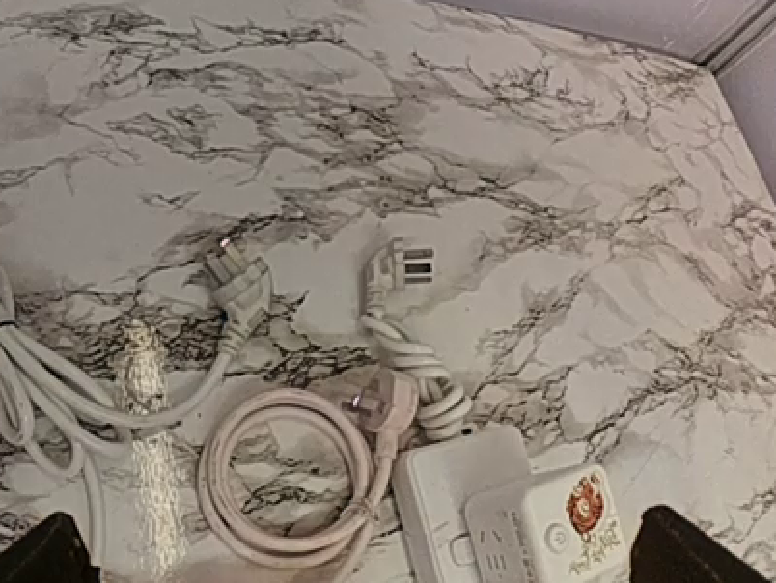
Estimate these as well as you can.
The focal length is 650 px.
Operator: After an up-down flip of the picture, where would the long white socket strip sit relative to the plug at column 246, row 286: right or left?
Robot: Right
Operator: If a scanner swept across the photo starting from its left edge, which would it reach first, the long white socket strip or the plug?
Robot: The plug
Operator: After rotating the image 180 degrees, would the plug be shown lower than the long white socket strip?
Robot: Yes
